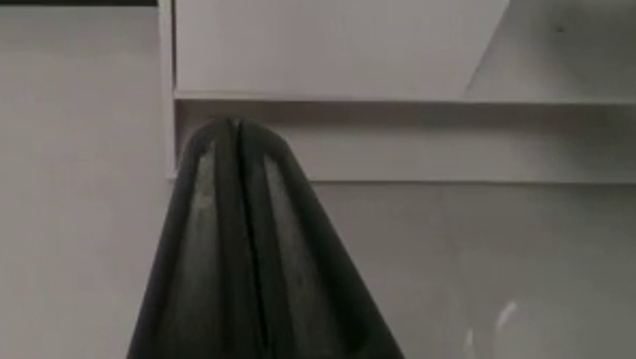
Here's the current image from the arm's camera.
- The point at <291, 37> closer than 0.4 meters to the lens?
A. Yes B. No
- B.
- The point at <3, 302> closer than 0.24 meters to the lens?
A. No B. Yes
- A.
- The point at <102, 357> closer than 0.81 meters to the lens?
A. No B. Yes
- B.
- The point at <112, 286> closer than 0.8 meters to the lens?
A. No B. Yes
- B.
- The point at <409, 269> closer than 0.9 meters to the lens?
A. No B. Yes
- B.
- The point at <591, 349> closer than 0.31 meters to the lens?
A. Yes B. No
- B.
